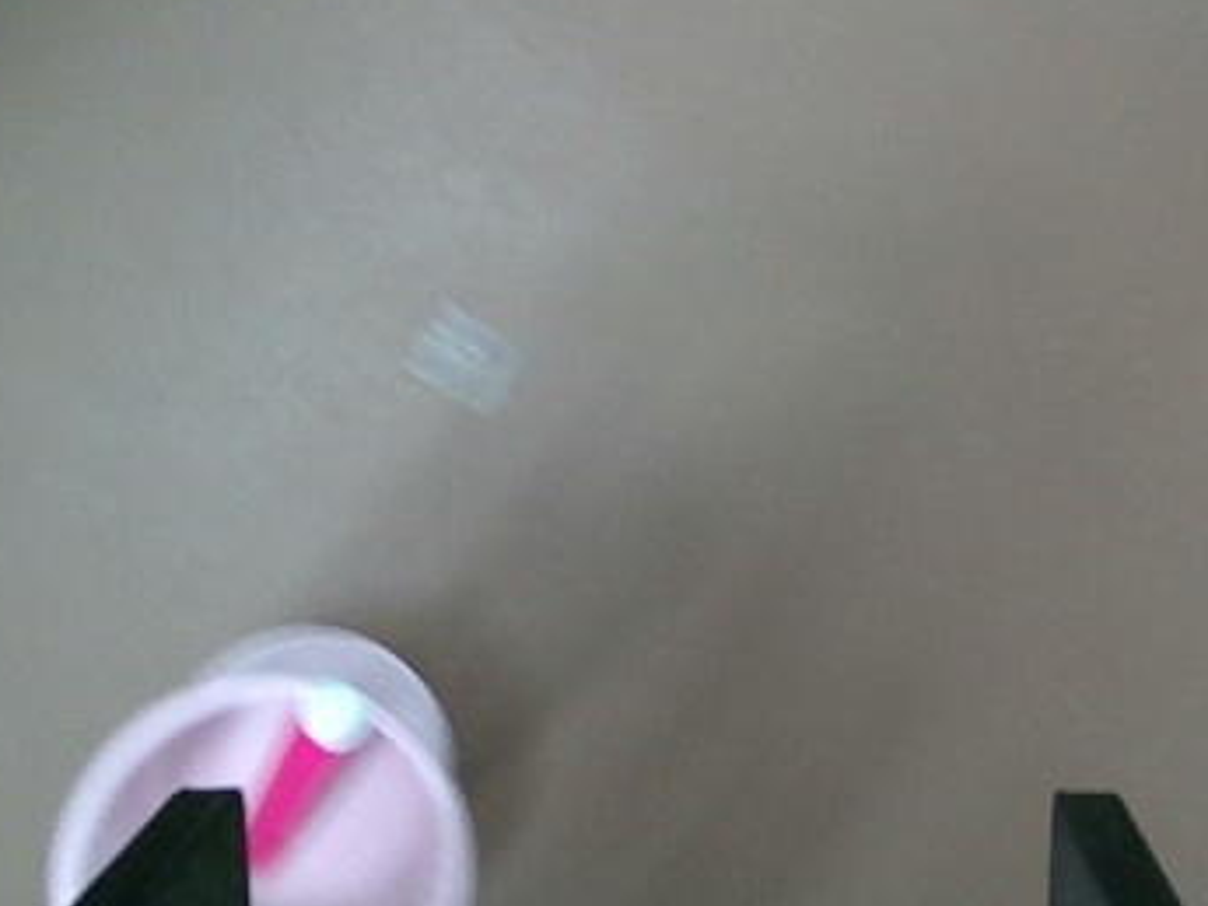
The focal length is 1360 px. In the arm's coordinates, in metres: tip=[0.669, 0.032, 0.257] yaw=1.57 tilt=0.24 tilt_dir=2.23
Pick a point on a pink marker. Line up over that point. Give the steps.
Pink marker: pixel (330, 725)
Spot straight below the gripper: (551, 557)
Offset right in the picture ≈ -0.056 m
Offset up in the picture ≈ -0.024 m
Picture right, in the arm's axes = (cos(yaw), sin(yaw)) = (cos(1.57), sin(1.57)) = (0.001, 1.000)
Picture up, in the arm's axes = (-sin(yaw), cos(yaw)) = (-1.000, 0.001)
Move = offset right × picture right + offset up × picture up = -0.056 × (0.001, 1.000) + (-0.024) × (-1.000, 0.001) = (0.024, -0.056) m
Target = tip + move = (0.669, 0.032) + (0.024, -0.056) = (0.693, -0.024) m
Distance to move = √(0.024² + (-0.056)²) = 0.061 m
Already lined up (within 0.02 m)? 0.061 ≥ 0.02, so no
